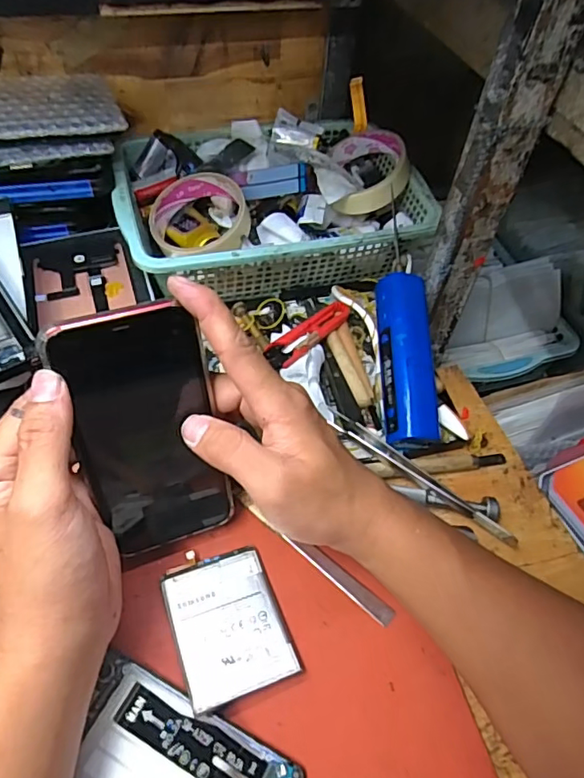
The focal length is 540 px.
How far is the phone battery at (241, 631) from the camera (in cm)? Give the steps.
Edge pixels: (198, 562), (250, 694)
Actual span ≈ 8.2 cm
Span in the image = √((250 - 198)² + (694 - 562)²) = 142 px
Depth = focal length · actual span / span in the image = 540 · 8.2 / 142 = 31.2 cm
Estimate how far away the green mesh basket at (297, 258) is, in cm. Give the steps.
Edge pixels: (111, 200), (434, 235)
Actual span ≈ 30.1 cm
Span in the image = √((434 - 111)² + (235 - 200)²) = 325 px
Depth = focal length · actual span / span in the image = 540 · 30.1 / 325 = 50.0 cm
